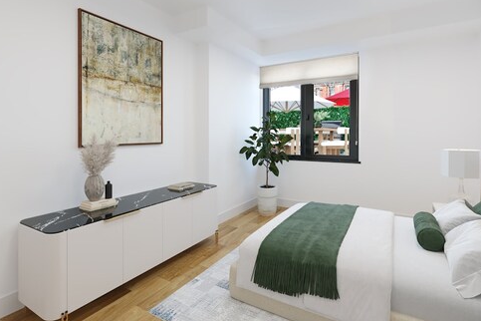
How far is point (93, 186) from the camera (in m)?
2.232
